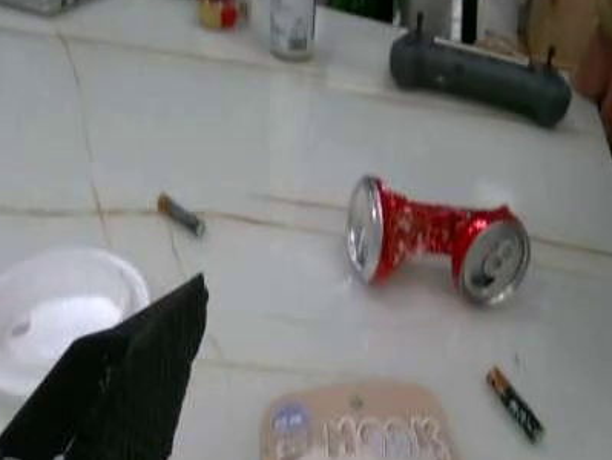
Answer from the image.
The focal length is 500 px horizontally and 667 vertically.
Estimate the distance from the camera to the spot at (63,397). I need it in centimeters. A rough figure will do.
8 cm
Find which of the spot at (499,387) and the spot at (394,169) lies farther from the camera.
the spot at (394,169)
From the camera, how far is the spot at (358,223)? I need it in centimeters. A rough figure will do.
36 cm
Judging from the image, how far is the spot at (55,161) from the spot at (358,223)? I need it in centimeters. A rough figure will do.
27 cm
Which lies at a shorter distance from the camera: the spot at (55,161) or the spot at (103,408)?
the spot at (103,408)
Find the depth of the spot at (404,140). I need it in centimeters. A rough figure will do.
53 cm
